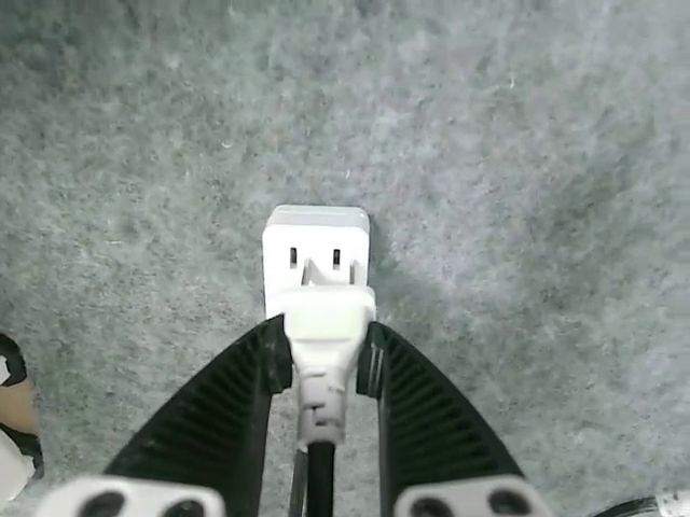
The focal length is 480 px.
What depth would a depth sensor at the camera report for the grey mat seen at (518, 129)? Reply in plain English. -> The camera sees the grey mat seen at (518, 129) at a depth of 134 mm.
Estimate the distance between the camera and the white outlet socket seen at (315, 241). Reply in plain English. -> Looking through the camera, the white outlet socket seen at (315, 241) is about 133 mm away.
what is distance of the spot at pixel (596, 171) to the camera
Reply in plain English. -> Seen from the camera, the spot at pixel (596, 171) lies at a depth of 138 mm.
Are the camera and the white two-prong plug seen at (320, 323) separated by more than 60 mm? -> Yep
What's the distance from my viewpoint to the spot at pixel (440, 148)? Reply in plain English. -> Looking through the camera, the spot at pixel (440, 148) is about 138 mm away.
